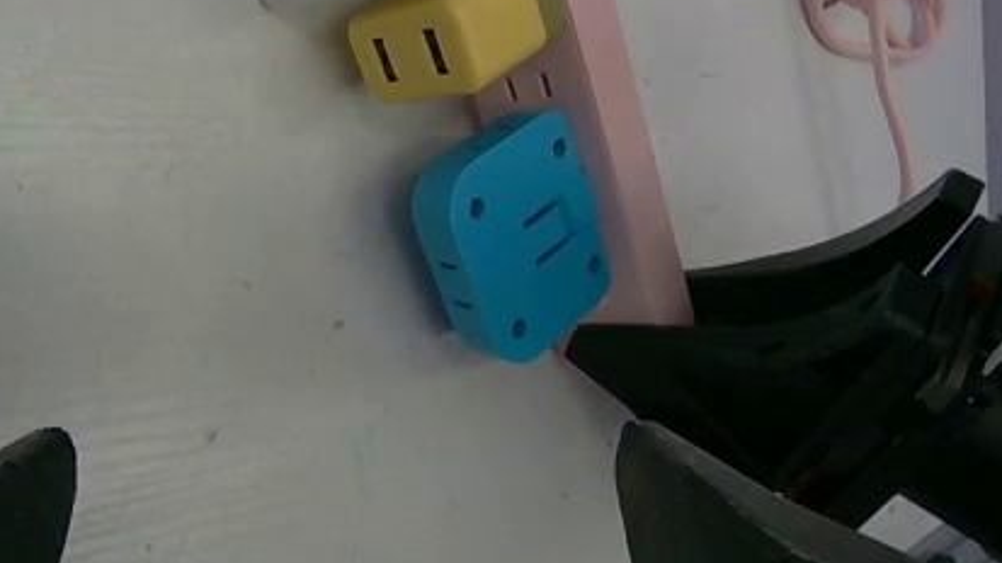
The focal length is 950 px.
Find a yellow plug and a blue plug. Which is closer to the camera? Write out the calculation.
Yellow plug: pixel (450, 30), depth ≈ 23.2 cm
Blue plug: pixel (505, 209), depth ≈ 26.1 cm
Comparison: 23.2 < 26.1
Closer to the camera: yellow plug
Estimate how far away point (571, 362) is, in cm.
32.4
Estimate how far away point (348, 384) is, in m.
0.271
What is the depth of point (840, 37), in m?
0.489
